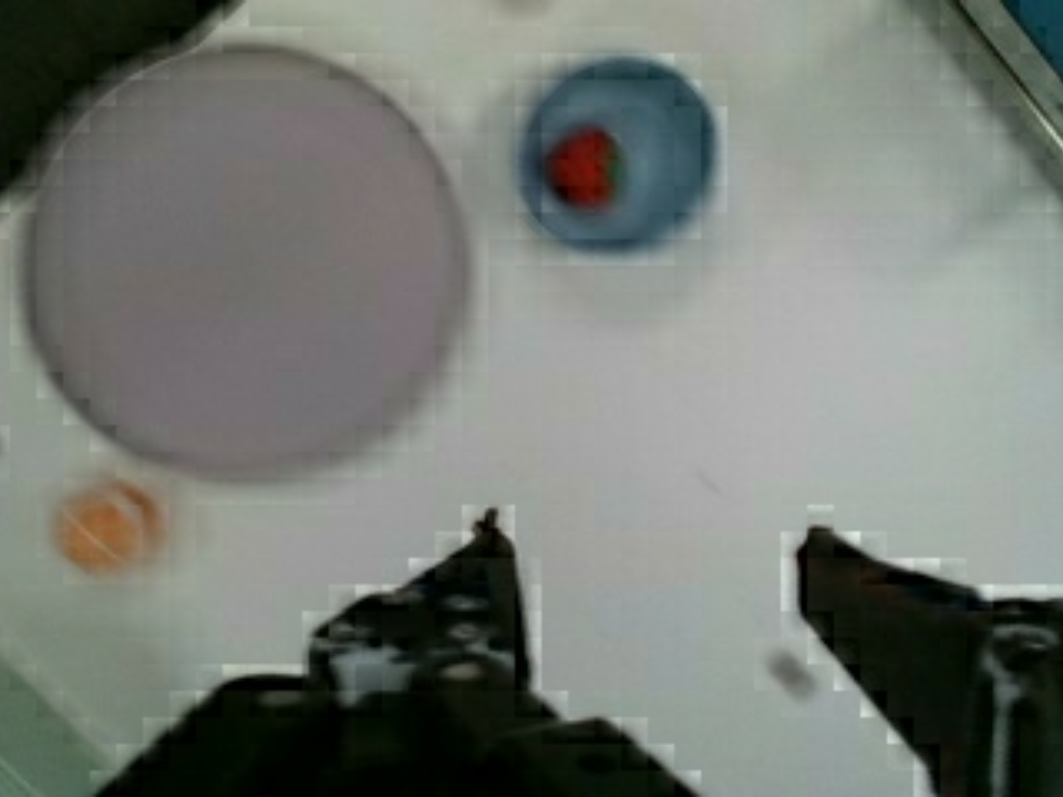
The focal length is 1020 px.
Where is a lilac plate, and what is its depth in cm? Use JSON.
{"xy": [244, 257], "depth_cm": 55.2}
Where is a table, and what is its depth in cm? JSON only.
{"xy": [805, 400], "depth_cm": 55.8}
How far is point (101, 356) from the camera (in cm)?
55.3
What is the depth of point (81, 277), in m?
0.551
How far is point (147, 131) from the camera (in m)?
0.547
